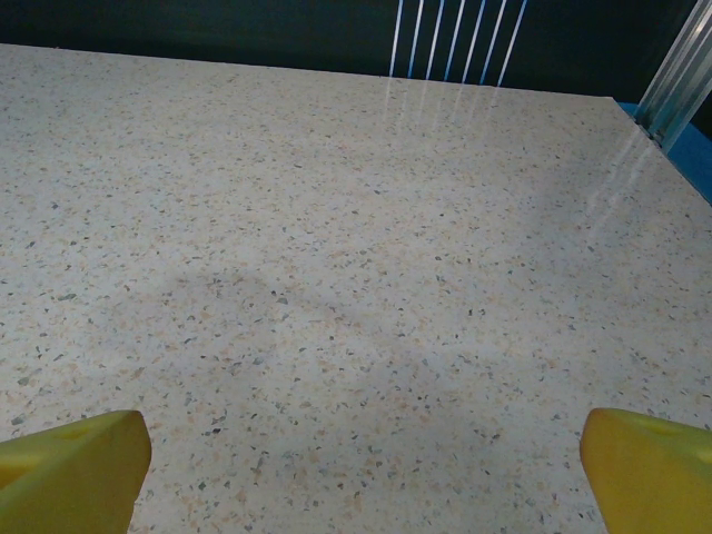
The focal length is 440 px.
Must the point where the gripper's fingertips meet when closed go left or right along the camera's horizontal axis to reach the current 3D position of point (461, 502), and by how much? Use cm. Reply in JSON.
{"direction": "right", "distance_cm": 3.7}

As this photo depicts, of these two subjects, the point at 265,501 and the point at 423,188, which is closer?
the point at 265,501

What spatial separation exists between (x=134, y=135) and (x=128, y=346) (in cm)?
18.1

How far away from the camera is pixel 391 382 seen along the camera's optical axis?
0.190 m

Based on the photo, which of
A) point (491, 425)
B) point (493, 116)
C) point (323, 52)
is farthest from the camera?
point (323, 52)

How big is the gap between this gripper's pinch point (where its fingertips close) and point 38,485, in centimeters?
5.7

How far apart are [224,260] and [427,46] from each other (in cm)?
31.2

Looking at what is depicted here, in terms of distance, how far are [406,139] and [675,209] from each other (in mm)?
198

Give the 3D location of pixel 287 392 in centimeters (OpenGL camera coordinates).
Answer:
(-2.9, -5.1, -18.2)

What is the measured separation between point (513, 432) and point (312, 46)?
38.4cm

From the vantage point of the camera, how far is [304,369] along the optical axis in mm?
190

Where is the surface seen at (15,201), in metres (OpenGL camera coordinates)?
(-0.196, 0.040, -0.246)

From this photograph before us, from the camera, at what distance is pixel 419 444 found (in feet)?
0.565

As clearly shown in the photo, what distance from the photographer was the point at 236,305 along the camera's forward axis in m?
0.211

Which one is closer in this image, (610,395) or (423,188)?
(610,395)

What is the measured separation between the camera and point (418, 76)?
435 mm

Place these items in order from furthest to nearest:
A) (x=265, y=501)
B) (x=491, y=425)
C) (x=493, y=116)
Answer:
(x=493, y=116), (x=491, y=425), (x=265, y=501)

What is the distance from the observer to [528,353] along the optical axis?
0.681ft

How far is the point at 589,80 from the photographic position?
1.436 ft

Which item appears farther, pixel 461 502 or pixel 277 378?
pixel 277 378

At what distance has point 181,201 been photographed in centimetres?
26.0

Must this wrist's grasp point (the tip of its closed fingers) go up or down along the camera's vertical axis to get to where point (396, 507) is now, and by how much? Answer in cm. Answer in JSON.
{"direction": "down", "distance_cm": 5.0}

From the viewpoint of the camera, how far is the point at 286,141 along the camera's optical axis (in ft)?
1.034

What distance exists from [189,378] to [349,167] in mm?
179

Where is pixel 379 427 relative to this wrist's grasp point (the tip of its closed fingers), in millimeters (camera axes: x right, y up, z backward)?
(8, -28, -82)

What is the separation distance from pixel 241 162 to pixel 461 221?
0.150 meters

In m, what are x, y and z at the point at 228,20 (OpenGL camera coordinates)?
(-0.119, 0.232, -0.398)
